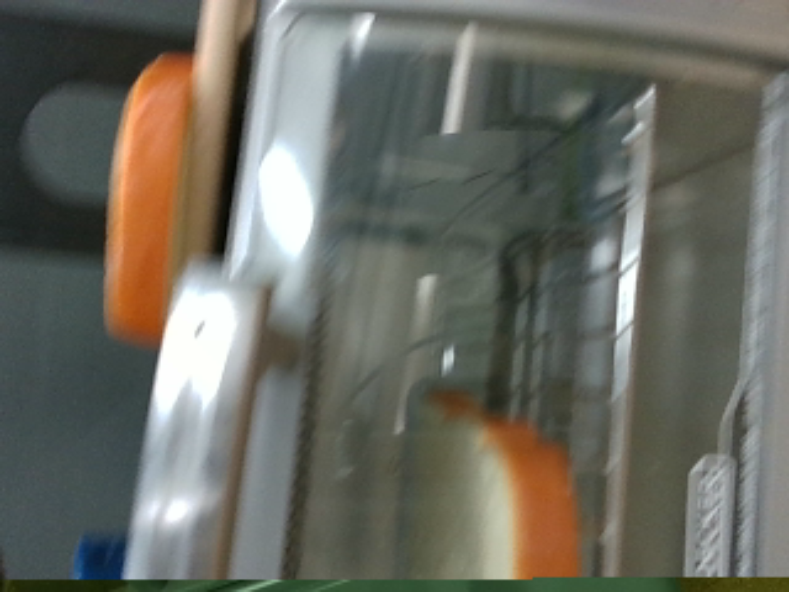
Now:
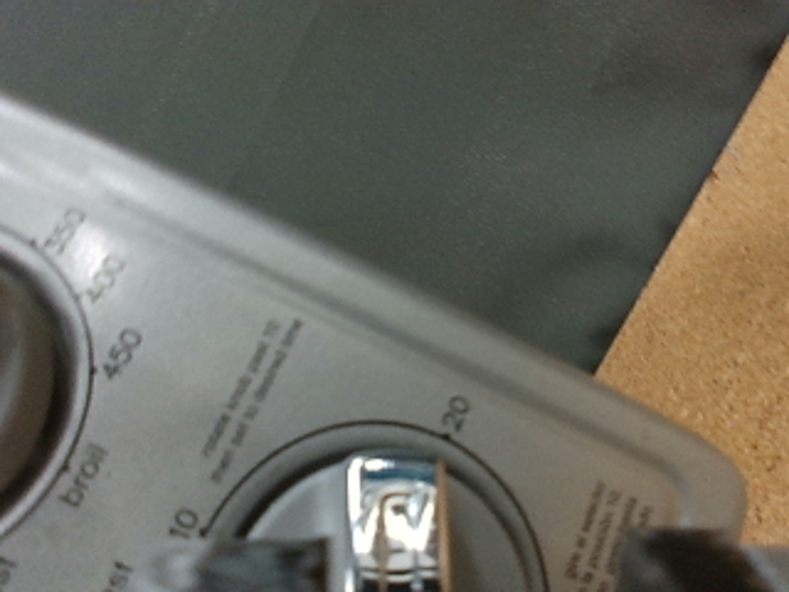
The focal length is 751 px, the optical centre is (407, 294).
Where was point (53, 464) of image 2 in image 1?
out of view
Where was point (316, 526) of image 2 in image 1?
out of view
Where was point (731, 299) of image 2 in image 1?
out of view
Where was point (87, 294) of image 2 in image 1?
out of view
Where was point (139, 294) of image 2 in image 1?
out of view
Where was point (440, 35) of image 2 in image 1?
out of view
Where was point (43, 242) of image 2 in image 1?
out of view
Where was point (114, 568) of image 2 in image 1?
out of view
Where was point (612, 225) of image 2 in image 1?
out of view
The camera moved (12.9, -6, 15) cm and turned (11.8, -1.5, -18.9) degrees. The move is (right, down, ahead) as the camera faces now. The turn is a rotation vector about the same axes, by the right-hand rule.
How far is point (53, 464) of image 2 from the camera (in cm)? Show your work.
Same point in image 1: out of view, so can't triangulate
Estimated depth ≈ 8.8 cm
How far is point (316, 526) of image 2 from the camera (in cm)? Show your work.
Same point in image 1: out of view, so can't triangulate
Estimated depth ≈ 8.6 cm
